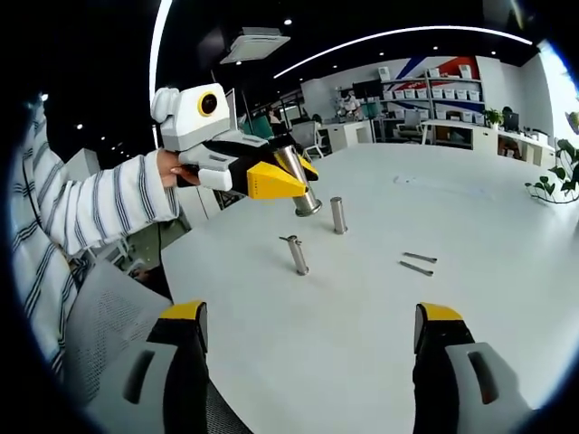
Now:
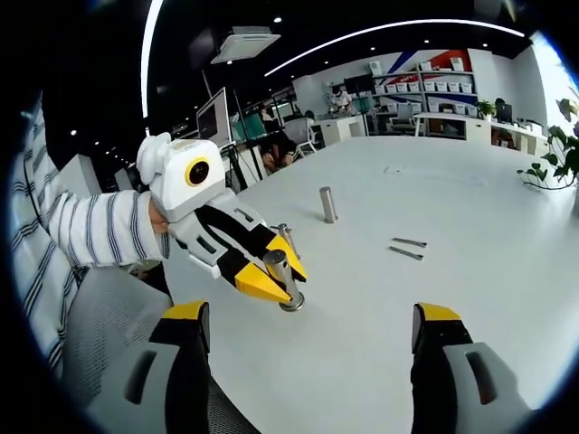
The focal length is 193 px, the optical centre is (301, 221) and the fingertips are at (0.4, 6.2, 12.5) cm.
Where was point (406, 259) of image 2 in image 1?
[416, 275]
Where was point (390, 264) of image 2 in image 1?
[400, 279]
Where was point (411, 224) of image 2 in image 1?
[418, 237]
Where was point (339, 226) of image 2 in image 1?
[349, 237]
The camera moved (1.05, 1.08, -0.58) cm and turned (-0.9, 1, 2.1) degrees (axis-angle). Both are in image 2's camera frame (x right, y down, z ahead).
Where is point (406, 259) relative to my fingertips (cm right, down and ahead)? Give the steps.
In image 1: (416, 275)
Lens distortion: too large to triangulate
Depth by eye ≈ 22.5 cm
Right of the camera ≈ 13.9 cm
Down from the camera ≈ 5.1 cm
From the fingertips = (right, down, depth) − fingertips = (13.9, 5.1, 22.5) − (0.4, 6.2, 12.5) = (13.5, -1.1, 10.0) cm
If I closed now, would that point be between the fingertips? no
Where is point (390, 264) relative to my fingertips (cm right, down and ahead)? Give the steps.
In image 1: (400, 279)
Lens distortion: too large to triangulate
Depth by eye ≈ 22.8 cm
Right of the camera ≈ 11.6 cm
Down from the camera ≈ 5.6 cm
From the fingertips = (right, down, depth) − fingertips = (11.6, 5.6, 22.8) − (0.4, 6.2, 12.5) = (11.2, -0.6, 10.3) cm
If I closed now, would that point be between the fingertips? no
